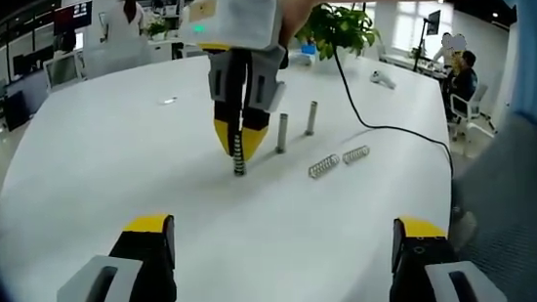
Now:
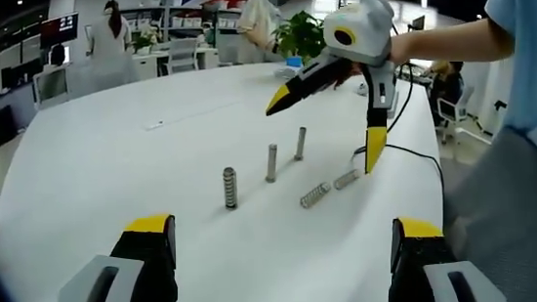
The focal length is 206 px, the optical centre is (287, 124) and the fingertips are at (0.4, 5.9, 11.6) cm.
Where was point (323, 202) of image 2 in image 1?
[332, 175]
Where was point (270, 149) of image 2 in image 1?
[281, 117]
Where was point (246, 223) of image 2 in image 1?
[254, 190]
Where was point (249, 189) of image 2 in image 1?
[259, 157]
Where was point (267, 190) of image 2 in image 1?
[276, 159]
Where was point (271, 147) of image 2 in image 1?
[282, 115]
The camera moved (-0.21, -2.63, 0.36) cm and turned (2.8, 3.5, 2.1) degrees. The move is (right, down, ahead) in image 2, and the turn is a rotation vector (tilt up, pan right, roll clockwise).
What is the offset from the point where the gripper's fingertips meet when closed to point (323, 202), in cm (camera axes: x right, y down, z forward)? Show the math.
Same point in image 1: (332, 175)
Lens distortion: too large to triangulate
Depth by eye ≈ 26.0 cm
Right of the camera ≈ 4.8 cm
Down from the camera ≈ 10.4 cm
Offset = (right, down, depth) − fingertips = (4.8, 10.4, 26.0) − (0.4, 5.9, 11.6) = (4.4, 4.5, 14.4) cm
If I closed now, would that point be between the fingertips? no
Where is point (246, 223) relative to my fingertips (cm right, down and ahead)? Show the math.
Same point in image 1: (254, 190)
Lens distortion: too large to triangulate
Depth by eye ≈ 21.7 cm
Right of the camera ≈ -4.8 cm
Down from the camera ≈ 11.4 cm
Offset = (right, down, depth) − fingertips = (-4.8, 11.4, 21.7) − (0.4, 5.9, 11.6) = (-5.2, 5.5, 10.1) cm
If I closed now, would that point be between the fingertips? no
